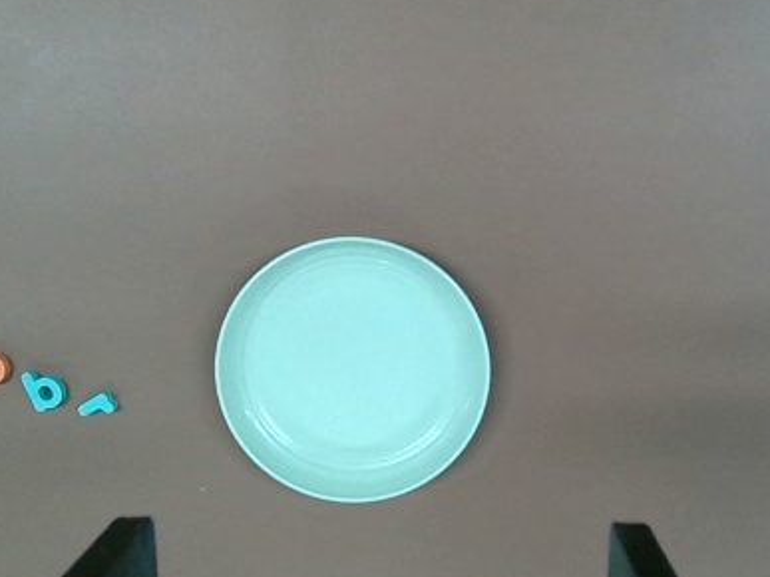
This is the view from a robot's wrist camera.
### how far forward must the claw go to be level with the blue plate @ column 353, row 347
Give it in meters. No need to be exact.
Approx. 0.41 m

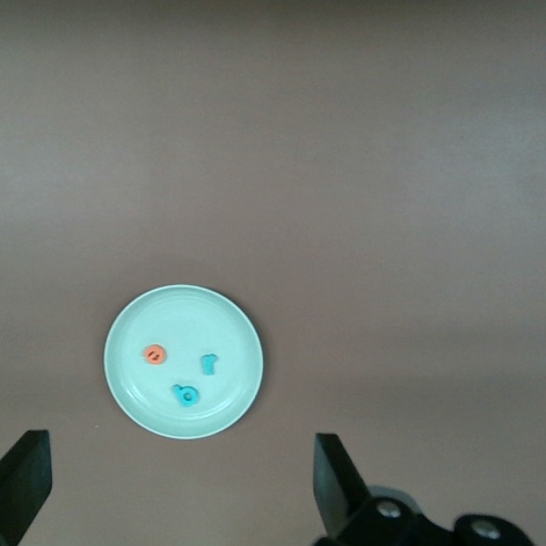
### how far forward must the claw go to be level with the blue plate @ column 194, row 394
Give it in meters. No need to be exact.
Approx. 0.40 m

